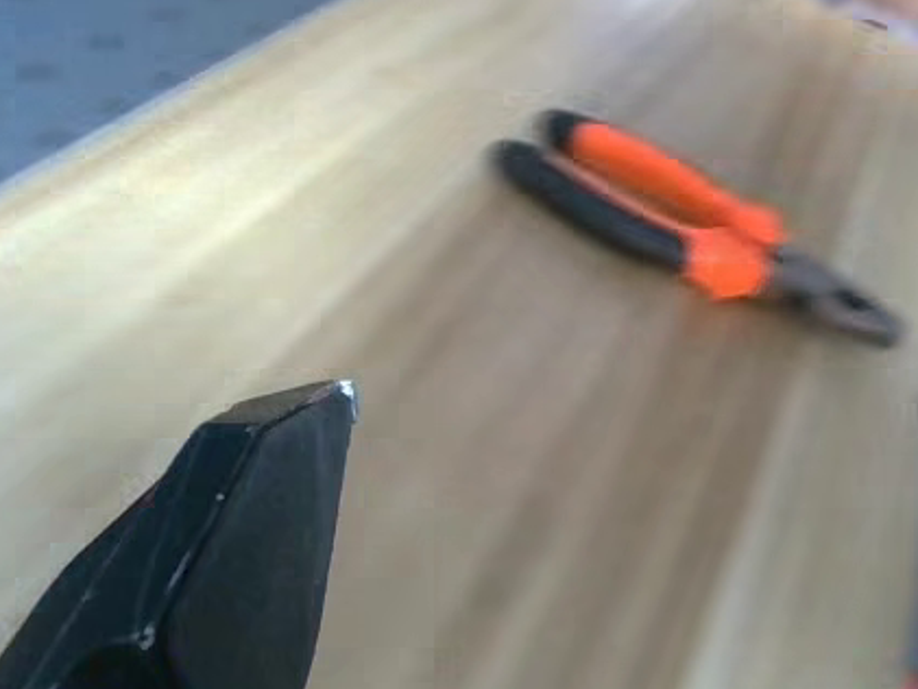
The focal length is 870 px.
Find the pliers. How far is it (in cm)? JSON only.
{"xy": [605, 179], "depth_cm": 33.5}
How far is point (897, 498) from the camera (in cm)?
27.3
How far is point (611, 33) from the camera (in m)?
0.418
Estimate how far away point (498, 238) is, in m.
0.301
